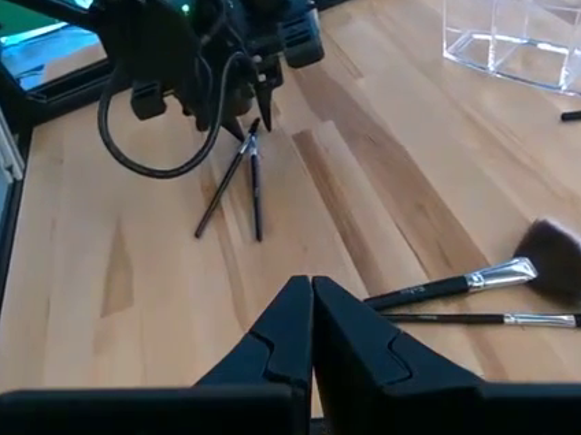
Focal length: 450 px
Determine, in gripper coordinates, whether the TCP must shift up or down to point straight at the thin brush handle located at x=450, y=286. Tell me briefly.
The gripper should go down.
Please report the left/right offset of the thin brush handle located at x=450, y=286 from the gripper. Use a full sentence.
Taken left-right from the claw, the thin brush handle located at x=450, y=286 is located 11cm right.
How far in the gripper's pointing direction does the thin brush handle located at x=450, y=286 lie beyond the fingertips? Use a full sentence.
Along the tool axis, the thin brush handle located at x=450, y=286 sits beyond the tool tip by 17cm.
